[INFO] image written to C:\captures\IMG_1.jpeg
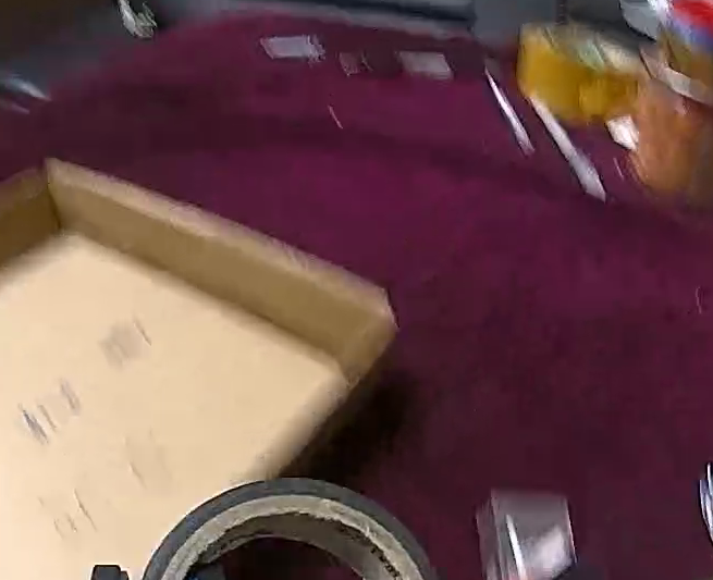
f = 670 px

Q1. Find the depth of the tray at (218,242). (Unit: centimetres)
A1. About 26.9 centimetres

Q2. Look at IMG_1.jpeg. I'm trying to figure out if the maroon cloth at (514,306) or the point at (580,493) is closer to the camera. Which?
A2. The point at (580,493)

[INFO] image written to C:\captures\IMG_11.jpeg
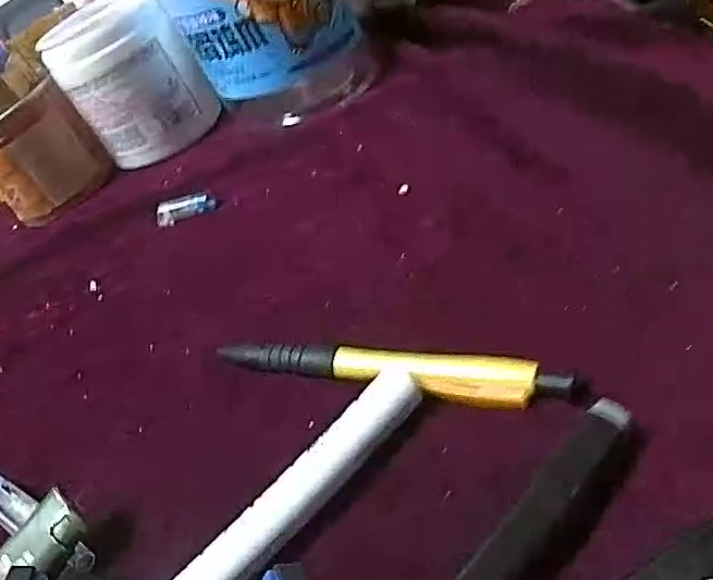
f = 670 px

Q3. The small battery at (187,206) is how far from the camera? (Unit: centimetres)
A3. About 33.9 centimetres

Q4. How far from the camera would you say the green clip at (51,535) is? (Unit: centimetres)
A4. About 18.1 centimetres

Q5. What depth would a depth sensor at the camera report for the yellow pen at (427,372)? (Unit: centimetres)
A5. About 20.1 centimetres

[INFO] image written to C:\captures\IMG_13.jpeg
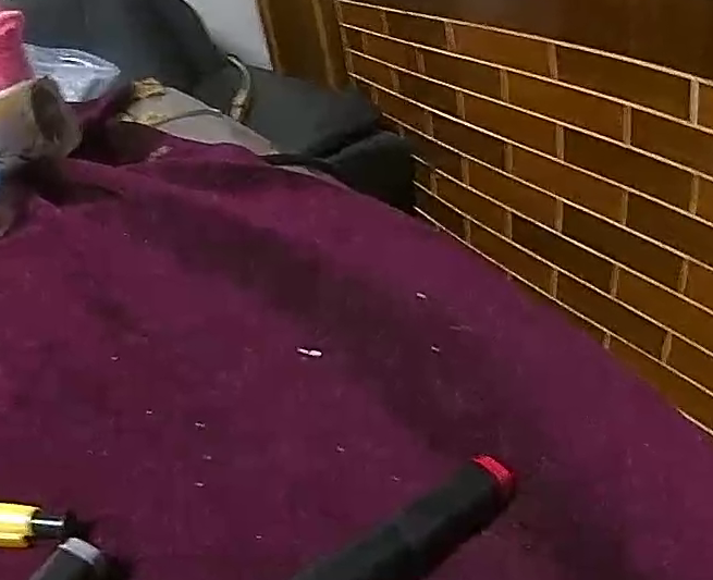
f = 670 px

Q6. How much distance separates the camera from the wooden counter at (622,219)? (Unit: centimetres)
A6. About 78.4 centimetres

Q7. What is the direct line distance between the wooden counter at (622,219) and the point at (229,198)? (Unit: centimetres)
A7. About 62.0 centimetres

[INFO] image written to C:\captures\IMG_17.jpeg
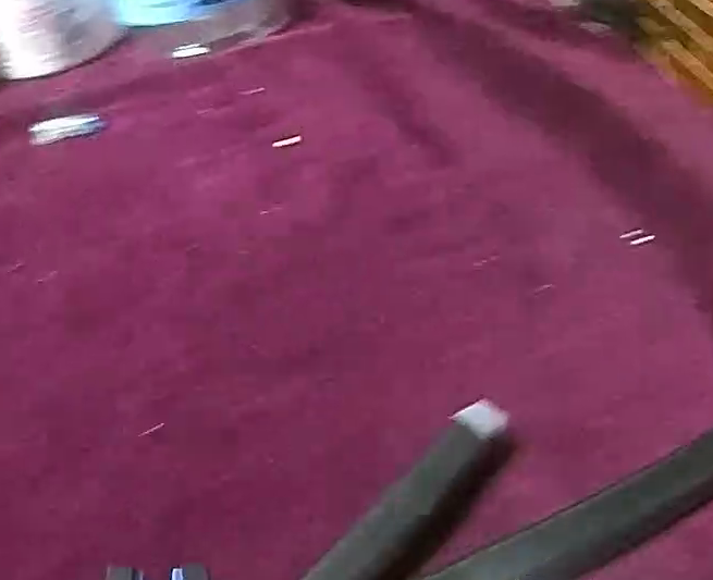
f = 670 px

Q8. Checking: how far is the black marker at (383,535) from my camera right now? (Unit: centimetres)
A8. About 15.8 centimetres

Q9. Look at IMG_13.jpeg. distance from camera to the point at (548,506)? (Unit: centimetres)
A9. About 16.7 centimetres

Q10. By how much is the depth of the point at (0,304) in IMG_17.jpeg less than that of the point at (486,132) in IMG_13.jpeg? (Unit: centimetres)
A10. 70.2 centimetres

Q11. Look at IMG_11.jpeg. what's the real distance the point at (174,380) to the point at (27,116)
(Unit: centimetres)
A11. About 23.6 centimetres

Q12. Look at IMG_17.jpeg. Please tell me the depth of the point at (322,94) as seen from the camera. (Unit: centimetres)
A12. About 31.3 centimetres

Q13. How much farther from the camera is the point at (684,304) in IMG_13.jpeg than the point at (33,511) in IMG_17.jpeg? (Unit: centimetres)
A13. 56.9 centimetres

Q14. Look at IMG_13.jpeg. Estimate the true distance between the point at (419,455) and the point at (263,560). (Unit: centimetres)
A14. About 5.6 centimetres

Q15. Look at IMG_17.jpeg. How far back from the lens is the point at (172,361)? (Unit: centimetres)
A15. About 21.3 centimetres

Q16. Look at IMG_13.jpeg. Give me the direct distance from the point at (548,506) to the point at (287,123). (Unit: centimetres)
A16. About 104.2 centimetres

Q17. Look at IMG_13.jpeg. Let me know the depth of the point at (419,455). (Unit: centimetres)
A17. About 19.4 centimetres

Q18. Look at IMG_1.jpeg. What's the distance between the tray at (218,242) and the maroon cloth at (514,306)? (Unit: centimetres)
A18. About 13.7 centimetres

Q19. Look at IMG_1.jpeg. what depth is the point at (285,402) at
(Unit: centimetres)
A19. About 24.3 centimetres

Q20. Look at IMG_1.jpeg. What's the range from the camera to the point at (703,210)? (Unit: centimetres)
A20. About 41.1 centimetres

